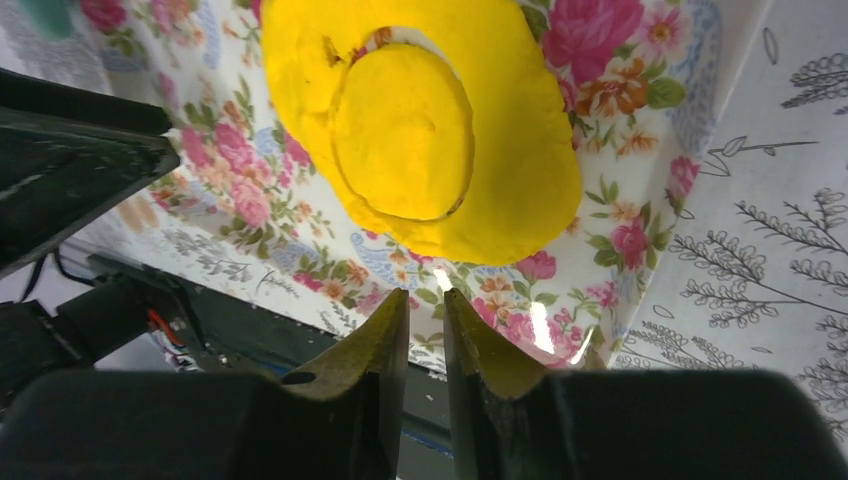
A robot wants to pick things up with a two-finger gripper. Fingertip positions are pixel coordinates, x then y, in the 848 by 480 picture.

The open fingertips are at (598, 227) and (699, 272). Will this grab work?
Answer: Yes

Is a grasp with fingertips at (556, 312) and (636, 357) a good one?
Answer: No

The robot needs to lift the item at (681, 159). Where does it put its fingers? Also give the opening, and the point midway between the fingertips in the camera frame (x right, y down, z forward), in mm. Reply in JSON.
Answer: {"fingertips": [[597, 225], [704, 260]], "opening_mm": 31, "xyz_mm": [67, -1, 131]}

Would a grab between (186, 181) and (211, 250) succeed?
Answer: No

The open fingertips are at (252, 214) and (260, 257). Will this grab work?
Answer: Yes

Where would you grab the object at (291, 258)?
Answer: [[286, 284], [290, 213]]

